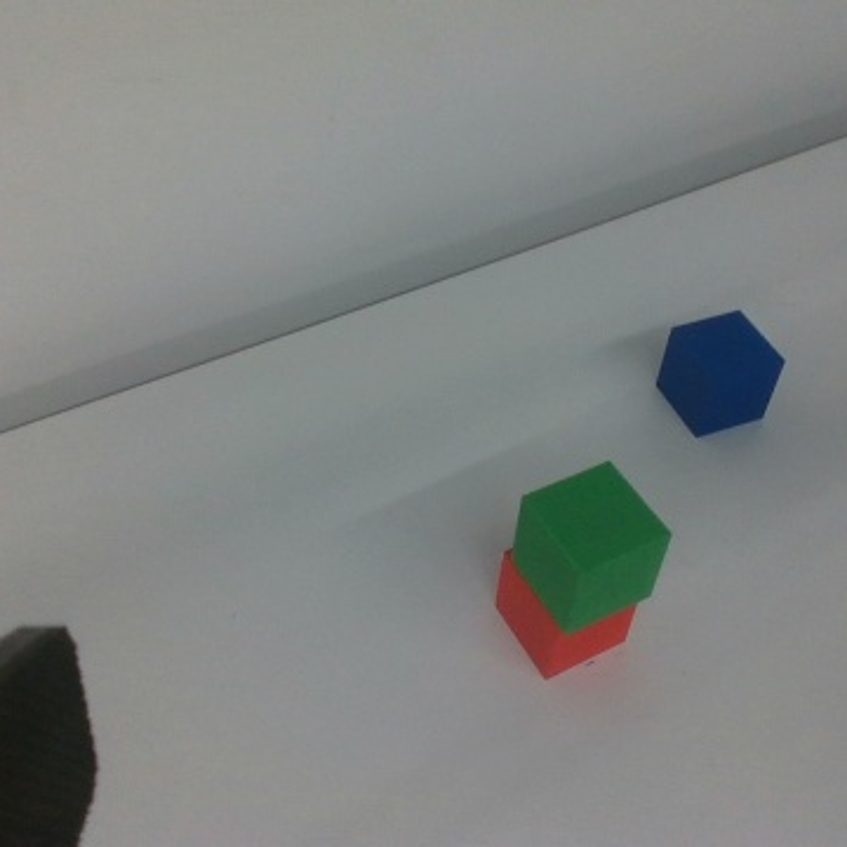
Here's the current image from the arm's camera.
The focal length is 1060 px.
In Hebrew reading order, which of the blue cube at (721, 365) or the green cube at (589, 537) would be read last?
the green cube
If a scanner bar swept this photo starting at its right side, which would it pass over later, the blue cube at (721, 365) or the green cube at (589, 537)?
the green cube
